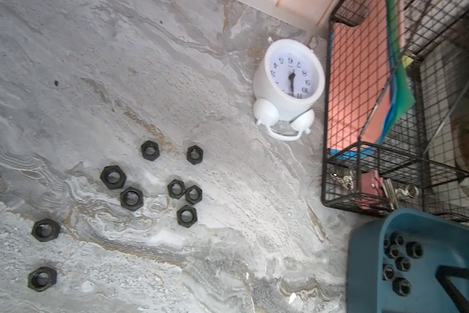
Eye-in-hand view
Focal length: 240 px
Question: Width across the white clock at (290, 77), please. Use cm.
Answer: Roughly 8.4 centimetres.

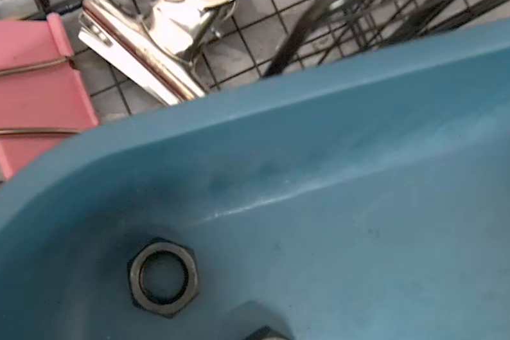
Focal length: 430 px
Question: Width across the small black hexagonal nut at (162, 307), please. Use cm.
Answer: Roughly 2.2 centimetres.

